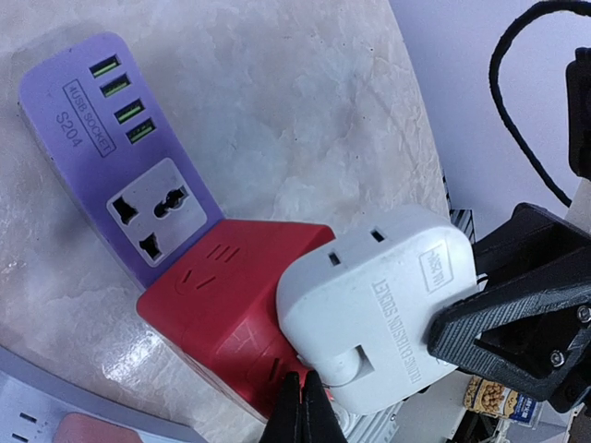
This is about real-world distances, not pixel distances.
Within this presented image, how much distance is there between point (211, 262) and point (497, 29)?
40.8cm

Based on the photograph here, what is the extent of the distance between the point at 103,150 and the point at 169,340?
7.3cm

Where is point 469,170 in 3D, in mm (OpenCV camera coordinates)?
(269, -81, 455)

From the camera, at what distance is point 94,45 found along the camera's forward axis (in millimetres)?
97

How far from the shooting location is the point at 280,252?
103 mm

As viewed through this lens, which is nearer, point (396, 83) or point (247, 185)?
point (247, 185)

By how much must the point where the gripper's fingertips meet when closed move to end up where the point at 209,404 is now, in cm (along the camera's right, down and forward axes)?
(-5.6, 6.4, 8.5)

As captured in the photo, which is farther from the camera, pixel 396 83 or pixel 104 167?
pixel 396 83

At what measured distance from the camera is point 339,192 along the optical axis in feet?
0.830

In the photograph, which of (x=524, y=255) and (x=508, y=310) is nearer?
(x=508, y=310)

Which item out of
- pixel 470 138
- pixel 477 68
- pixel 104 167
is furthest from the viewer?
pixel 470 138

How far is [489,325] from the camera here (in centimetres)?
8.0

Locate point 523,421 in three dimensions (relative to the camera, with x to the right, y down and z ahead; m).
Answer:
(0.513, 0.451, 0.515)

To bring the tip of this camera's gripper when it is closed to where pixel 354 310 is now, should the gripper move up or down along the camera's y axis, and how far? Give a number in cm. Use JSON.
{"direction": "up", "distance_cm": 2.8}

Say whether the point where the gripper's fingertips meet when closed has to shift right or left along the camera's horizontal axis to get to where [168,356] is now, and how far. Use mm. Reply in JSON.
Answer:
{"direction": "left", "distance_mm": 72}

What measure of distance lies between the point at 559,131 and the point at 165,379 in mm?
503

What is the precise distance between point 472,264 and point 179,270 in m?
0.102

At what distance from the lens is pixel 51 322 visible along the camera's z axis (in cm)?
11.7

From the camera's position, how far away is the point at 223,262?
11.2 cm

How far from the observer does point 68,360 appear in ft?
0.399

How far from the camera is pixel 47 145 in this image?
91 millimetres

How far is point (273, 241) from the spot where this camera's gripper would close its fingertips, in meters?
0.048

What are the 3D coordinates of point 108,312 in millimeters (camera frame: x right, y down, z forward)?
(-92, 44, 137)

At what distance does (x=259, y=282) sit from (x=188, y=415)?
138 millimetres

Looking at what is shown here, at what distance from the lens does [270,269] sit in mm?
97

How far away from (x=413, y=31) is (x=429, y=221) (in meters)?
0.373

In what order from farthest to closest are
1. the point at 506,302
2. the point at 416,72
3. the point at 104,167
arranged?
the point at 416,72
the point at 104,167
the point at 506,302
